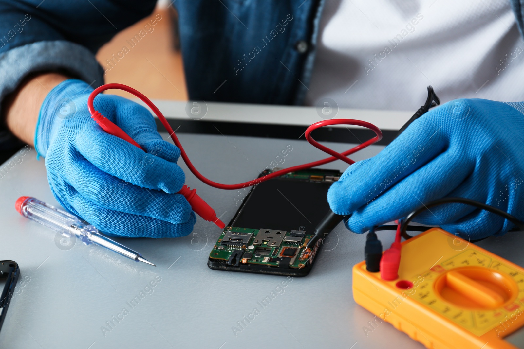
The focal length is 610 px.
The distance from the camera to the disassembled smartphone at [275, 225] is 439 millimetres.
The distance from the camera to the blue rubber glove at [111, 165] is 426 millimetres.
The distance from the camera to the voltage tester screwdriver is 450 millimetres.
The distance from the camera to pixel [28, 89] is 584 millimetres.
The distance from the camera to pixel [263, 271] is 402 millimetres.
